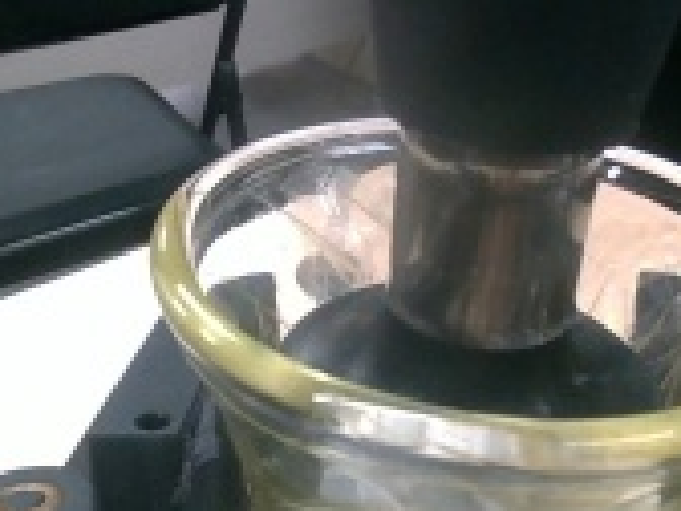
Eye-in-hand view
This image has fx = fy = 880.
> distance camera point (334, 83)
215.2 cm
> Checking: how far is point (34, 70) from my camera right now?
151.2 cm
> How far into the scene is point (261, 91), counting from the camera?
209.0 cm
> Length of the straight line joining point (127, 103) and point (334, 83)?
103.1 cm
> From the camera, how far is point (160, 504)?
7.4 cm
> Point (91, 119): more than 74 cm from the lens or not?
yep
